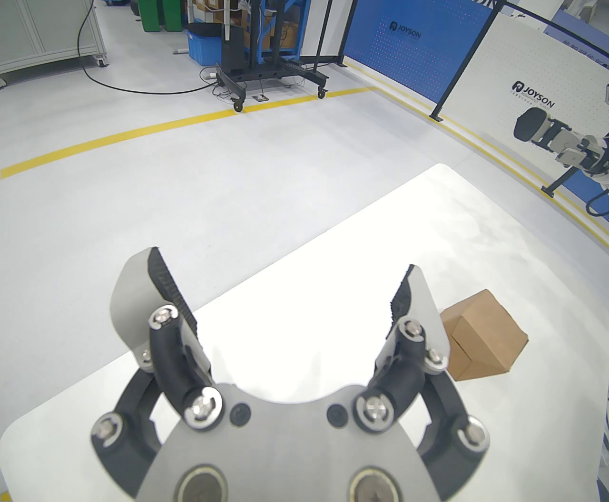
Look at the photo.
Prompt: Report the point-to-point distance between the spot at pixel [361, 251] and the spot at pixel [406, 103]. Answer in m.
Response: 3.33

Prompt: Report the point-to-point distance between the spot at pixel [61, 69] and the spot at pixel [479, 143]. Answer in m.
Response: 4.17

Prompt: Report the point-to-point distance between the spot at pixel [330, 166] and the spot at pixel [70, 201]. Answer in m.
Response: 1.51

Prompt: Seen from the camera, which is farther off, the spot at pixel [479, 143] or the spot at pixel [70, 201]?
Response: spot at pixel [479, 143]

Prompt: Which is further off, the spot at pixel [361, 251] or the spot at pixel [330, 166]?
Response: spot at pixel [330, 166]

Prompt: Which is nearest the camera out of the spot at pixel [61, 69] and the spot at pixel [406, 103]?
Response: spot at pixel [61, 69]

